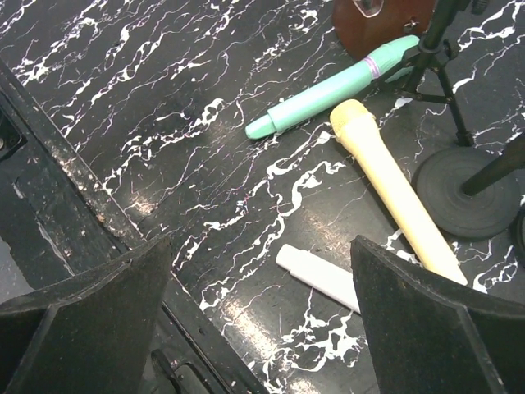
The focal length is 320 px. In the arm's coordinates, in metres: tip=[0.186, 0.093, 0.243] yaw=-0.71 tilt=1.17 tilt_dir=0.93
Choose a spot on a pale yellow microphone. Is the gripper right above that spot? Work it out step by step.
Pale yellow microphone: pixel (354, 125)
Spot straight below the gripper: (293, 276)
Error right in the image ~ 0.075 m
Error up in the image ~ 0.162 m
Image right, in the arm's axes = (cos(yaw), sin(yaw)) = (cos(-0.71), sin(-0.71)) = (0.758, -0.652)
Image up, in the arm's axes = (-sin(yaw), cos(yaw)) = (0.652, 0.758)
Move = error right * image right + error up * image up = 0.075 * (0.758, -0.652) + 0.162 * (0.652, 0.758) = (0.162, 0.074) m
Goal = tip + move = (0.186, 0.093) + (0.162, 0.074) = (0.348, 0.167) m
Length of the move = sqrt(0.162**2 + 0.074**2) = 0.178 m
Lined up (within 0.02 m)? 0.178 >= 0.02, so no
